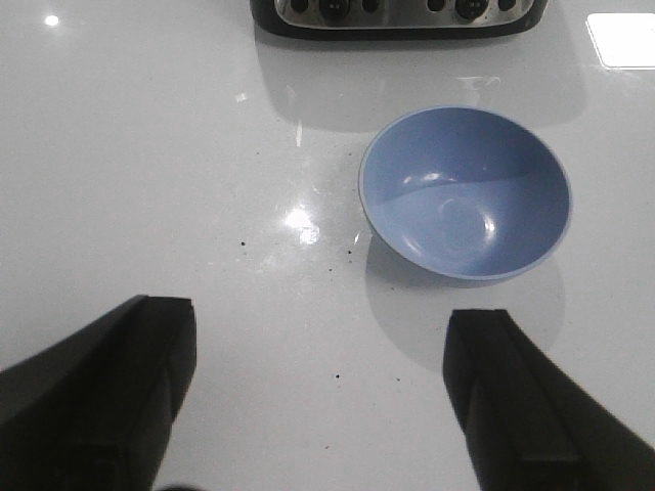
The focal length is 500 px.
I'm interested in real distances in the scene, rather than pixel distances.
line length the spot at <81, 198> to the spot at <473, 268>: 0.30 meters.
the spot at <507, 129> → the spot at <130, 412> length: 0.33 meters.
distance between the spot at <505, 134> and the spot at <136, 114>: 0.30 meters.
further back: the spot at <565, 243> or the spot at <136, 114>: The spot at <136, 114>.
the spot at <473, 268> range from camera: 0.35 meters.
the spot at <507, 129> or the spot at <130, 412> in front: The spot at <130, 412>.
